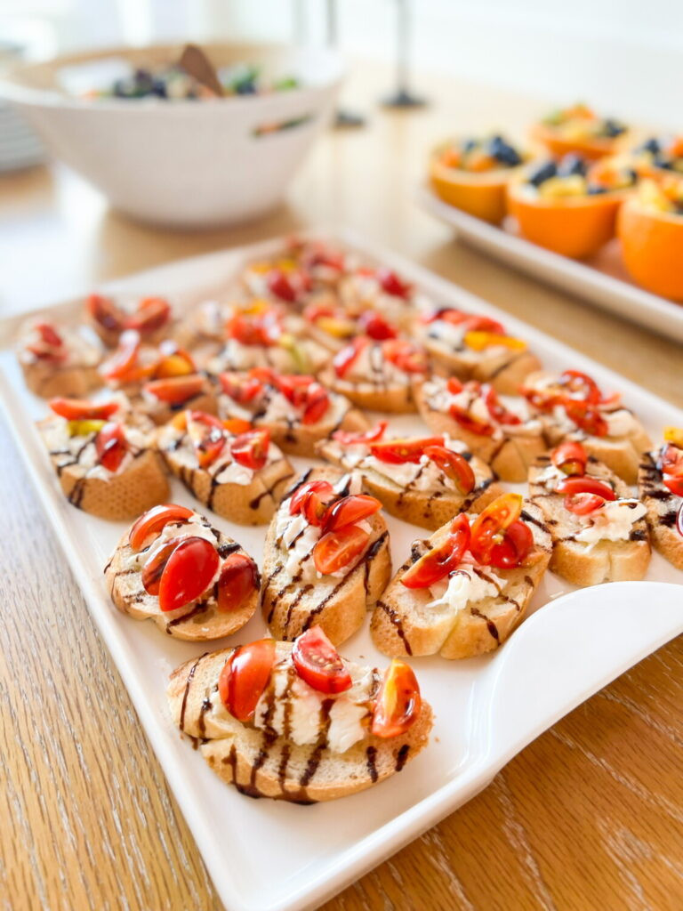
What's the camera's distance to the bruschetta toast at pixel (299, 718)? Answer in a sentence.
The distance between the lens and the bruschetta toast at pixel (299, 718) is 35.6 centimetres.
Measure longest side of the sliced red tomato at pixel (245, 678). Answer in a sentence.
Judging from the image, the sliced red tomato at pixel (245, 678) is about 2.6 centimetres long.
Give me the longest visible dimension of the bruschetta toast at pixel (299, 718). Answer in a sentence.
The object referred to as the bruschetta toast at pixel (299, 718) is roughly 8.2 centimetres long.
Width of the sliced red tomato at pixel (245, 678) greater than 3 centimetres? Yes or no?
No.
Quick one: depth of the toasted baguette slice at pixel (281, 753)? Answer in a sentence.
In camera coordinates, the toasted baguette slice at pixel (281, 753) has a depth of 35.3 centimetres.
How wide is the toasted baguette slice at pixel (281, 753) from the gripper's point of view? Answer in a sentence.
The physical width of the toasted baguette slice at pixel (281, 753) comes out to 4.7 centimetres.
